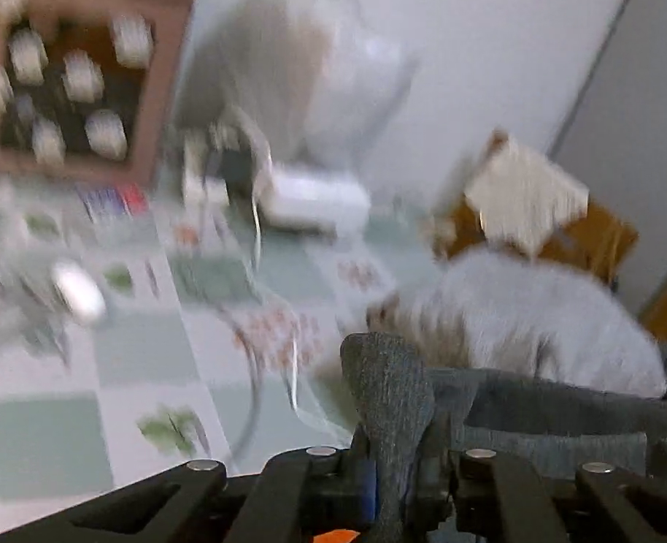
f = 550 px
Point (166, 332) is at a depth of 0.510 metres.
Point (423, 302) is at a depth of 0.474 metres.
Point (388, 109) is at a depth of 0.671 metres.
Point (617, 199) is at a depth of 1.211 metres.
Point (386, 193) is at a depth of 1.239 metres.
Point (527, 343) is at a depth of 0.376 metres.
